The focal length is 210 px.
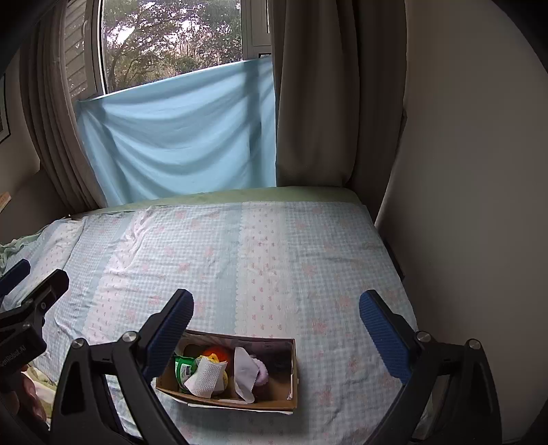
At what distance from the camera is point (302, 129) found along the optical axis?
0.800 meters

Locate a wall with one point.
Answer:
(480, 205)

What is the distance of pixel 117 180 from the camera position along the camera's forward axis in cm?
107.0

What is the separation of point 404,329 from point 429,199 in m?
0.768

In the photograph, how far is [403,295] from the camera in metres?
0.543

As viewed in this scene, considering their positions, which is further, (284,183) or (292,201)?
(284,183)

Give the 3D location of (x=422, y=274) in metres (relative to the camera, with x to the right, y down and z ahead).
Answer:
(0.578, 0.160, 0.659)

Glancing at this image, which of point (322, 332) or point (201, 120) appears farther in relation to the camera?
point (201, 120)

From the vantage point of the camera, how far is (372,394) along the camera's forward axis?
1.167 ft

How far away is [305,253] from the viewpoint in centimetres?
69.5

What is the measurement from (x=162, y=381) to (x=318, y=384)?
364 mm

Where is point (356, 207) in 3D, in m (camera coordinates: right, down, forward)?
(0.354, -0.113, 0.850)

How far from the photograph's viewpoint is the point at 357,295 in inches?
22.35

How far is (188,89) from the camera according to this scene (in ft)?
2.568

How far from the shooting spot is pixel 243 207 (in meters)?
0.866

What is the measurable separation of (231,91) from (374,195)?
87.5cm

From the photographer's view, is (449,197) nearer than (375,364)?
No

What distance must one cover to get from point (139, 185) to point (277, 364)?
1270 millimetres
